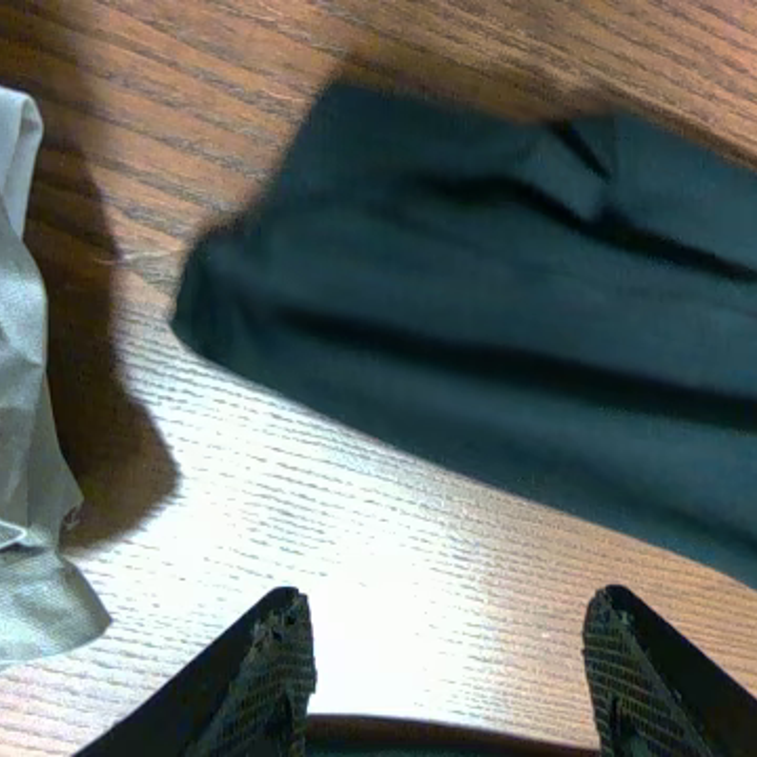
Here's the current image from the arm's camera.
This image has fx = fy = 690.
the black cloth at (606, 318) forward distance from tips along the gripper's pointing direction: 5 inches.
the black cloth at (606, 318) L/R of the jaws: Right.
